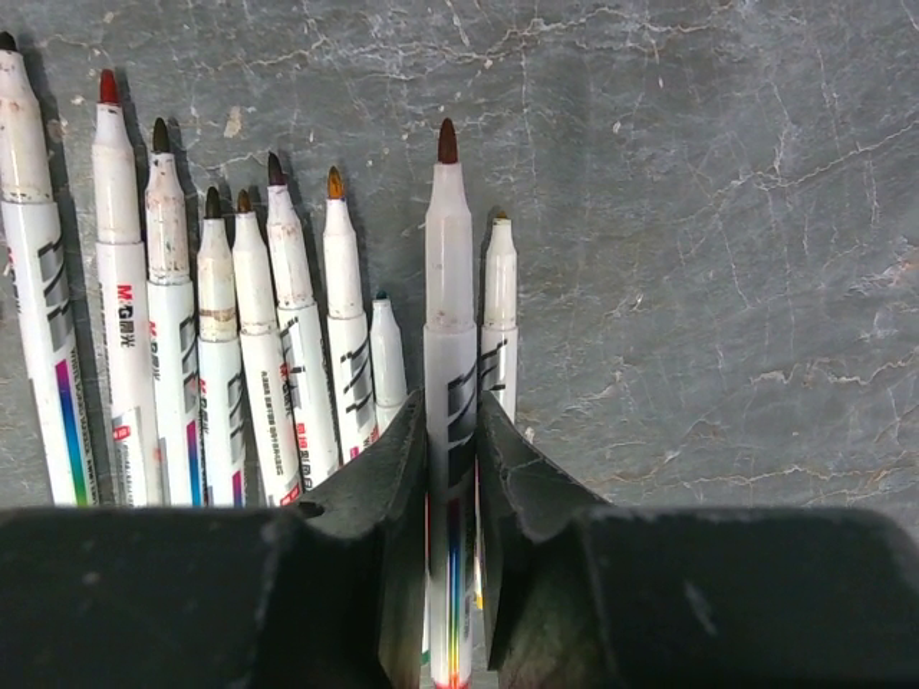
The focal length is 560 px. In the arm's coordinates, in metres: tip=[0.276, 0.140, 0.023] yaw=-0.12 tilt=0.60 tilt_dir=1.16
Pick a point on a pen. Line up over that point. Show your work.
Pen: at (30, 208)
Where the gripper would land: (452, 409)
Error right in the picture ≈ -0.091 m
Error up in the picture ≈ 0.053 m
Picture right, in the arm's axes = (cos(yaw), sin(yaw)) = (cos(-0.12), sin(-0.12)) = (0.993, -0.120)
Picture up, in the arm's axes = (-sin(yaw), cos(yaw)) = (0.120, 0.993)
Move = error right · picture right + error up · picture up = -0.091 · (0.993, -0.120) + 0.053 · (0.120, 0.993) = (-0.084, 0.064) m
Goal = tip + move = (0.276, 0.140) + (-0.084, 0.064) = (0.192, 0.204) m
Length of the move = √((-0.084)² + 0.064²) = 0.106 m
Lined up before moving (within 0.02 m)? 0.106 ≥ 0.02, so no
